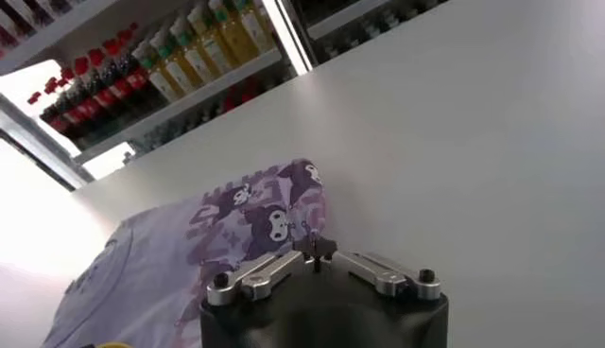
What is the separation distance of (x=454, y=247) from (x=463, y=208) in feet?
0.10

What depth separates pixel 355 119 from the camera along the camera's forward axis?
13.28 inches

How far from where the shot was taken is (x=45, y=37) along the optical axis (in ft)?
3.11

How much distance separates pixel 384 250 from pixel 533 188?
0.330ft

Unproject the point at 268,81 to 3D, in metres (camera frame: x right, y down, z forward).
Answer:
(-0.144, -0.365, 1.210)

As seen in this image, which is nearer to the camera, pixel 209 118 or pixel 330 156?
pixel 330 156

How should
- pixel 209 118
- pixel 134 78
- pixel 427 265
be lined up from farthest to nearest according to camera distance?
pixel 209 118 → pixel 134 78 → pixel 427 265

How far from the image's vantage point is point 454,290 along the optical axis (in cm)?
17.1

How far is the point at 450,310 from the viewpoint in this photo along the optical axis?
16.5 cm

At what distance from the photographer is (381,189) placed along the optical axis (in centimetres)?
24.9

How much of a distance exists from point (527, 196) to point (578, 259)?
0.05 metres

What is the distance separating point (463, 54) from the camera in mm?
335

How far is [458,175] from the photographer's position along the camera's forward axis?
8.84 inches

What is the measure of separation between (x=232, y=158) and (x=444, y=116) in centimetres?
25.5

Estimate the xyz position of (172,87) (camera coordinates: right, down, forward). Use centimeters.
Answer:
(-45.5, -30.0, 105.4)

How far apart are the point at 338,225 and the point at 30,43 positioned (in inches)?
48.87

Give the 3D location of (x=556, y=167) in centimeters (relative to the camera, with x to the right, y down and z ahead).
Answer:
(16.0, -0.5, 19.5)

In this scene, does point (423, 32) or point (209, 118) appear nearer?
point (423, 32)

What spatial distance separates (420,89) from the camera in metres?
0.32

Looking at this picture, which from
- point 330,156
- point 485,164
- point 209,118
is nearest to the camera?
point 485,164

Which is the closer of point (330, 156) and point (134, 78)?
point (330, 156)

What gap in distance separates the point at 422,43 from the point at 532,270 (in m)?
0.32

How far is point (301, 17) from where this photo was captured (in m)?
0.92
